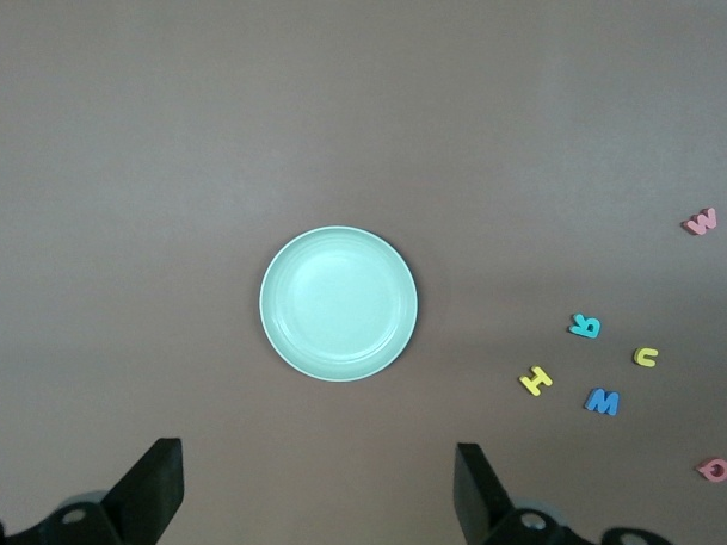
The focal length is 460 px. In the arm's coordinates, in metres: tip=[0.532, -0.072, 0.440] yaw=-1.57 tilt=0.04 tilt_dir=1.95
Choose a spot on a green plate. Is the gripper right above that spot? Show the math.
Green plate: pixel (338, 291)
Where the gripper would land: (355, 303)
Gap right in the image: about -0.021 m
Gap up in the image: about 0.016 m
Image right, in the arm's axes = (cos(yaw), sin(yaw)) = (cos(-1.57), sin(-1.57)) = (0.001, -1.000)
Image up, in the arm's axes = (-sin(yaw), cos(yaw)) = (1.000, 0.001)
Move = gap right * image right + gap up * image up = -0.021 * (0.001, -1.000) + 0.016 * (1.000, 0.001) = (0.016, 0.021) m
New position = tip + move = (0.532, -0.072) + (0.016, 0.021) = (0.548, -0.051) m
Length of the move = sqrt(0.016^2 + 0.021^2) = 0.026 m
Lined up (within 0.02 m)? 0.026 >= 0.02, so no
